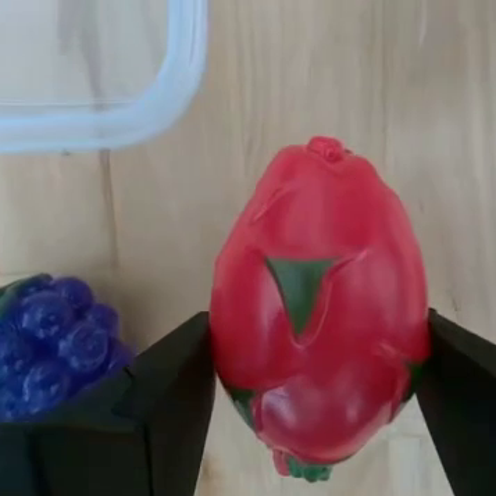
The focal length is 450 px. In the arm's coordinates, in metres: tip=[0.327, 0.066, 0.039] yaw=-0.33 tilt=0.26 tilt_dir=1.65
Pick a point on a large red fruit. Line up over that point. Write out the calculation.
Large red fruit: at (320, 341)
Spot straight below the gripper: (313, 327)
Offset right in the image ≈ 0.001 m
Offset up in the image ≈ 0.006 m, ignoring height (the point only appears below the landing spot because of the viewpoint)
Image right, in the arm's axes = (cos(yaw), sin(yaw)) = (cos(-0.33), sin(-0.33)) = (0.946, -0.324)
Image up, in the arm's axes = (-sin(yaw), cos(yaw)) = (0.324, 0.946)
Move = offset right × image right + offset up × image up = 0.001 × (0.946, -0.324) + 0.006 × (0.324, 0.946) = (0.003, 0.005) m
New position = tip + move = (0.327, 0.066) + (0.003, 0.005) = (0.330, 0.071) m
Length of the move = √(0.003² + 0.005²) = 0.006 m
Lined up already (within 0.02 m)? 0.006 < 0.02, so yes
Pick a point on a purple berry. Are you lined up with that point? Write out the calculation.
Purple berry: at (70, 286)
Spot straight below the gripper: (313, 327)
Offset right in the image ≈ -0.074 m
Offset up in the image ≈ 0.004 m
Image right, in the arm's axes = (cos(yaw), sin(yaw)) = (cos(-0.33), sin(-0.33)) = (0.946, -0.324)
Image up, in the arm's axes = (-sin(yaw), cos(yaw)) = (0.324, 0.946)
Move = offset right × image right + offset up × image up = -0.074 × (0.946, -0.324) + 0.004 × (0.324, 0.946) = (-0.069, 0.028) m
New position = tip + move = (0.327, 0.066) + (-0.069, 0.028) = (0.258, 0.094) m
Length of the move = √((-0.069)² + 0.028²) = 0.074 m
Lined up (within 0.02 m)? 0.074 ≥ 0.02, so no
